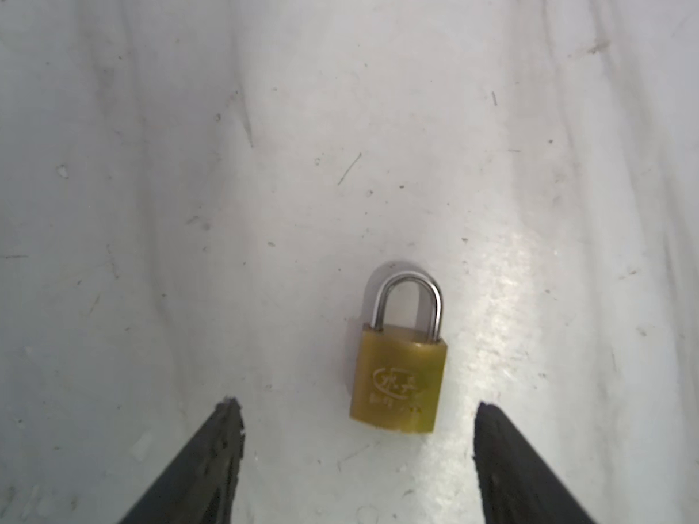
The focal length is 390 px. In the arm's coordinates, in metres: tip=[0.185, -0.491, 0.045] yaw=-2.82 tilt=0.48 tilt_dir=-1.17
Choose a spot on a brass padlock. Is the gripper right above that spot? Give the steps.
Brass padlock: pixel (400, 358)
Spot straight below the gripper: (361, 401)
Offset right in the image ≈ 0.011 m
Offset up in the image ≈ 0.012 m
Image right, in the arm's axes = (cos(yaw), sin(yaw)) = (cos(-2.82), sin(-2.82)) = (-0.949, -0.316)
Image up, in the arm's axes = (-sin(yaw), cos(yaw)) = (0.316, -0.949)
Move = offset right × image right + offset up × image up = 0.011 × (-0.949, -0.316) + 0.012 × (0.316, -0.949) = (-0.007, -0.015) m
Goal = tip + move = (0.185, -0.491) + (-0.007, -0.015) = (0.178, -0.506) m
Length of the move = √((-0.007)² + (-0.015)²) = 0.017 m
Lined up (within 0.02 m)? 0.017 < 0.02, so yes
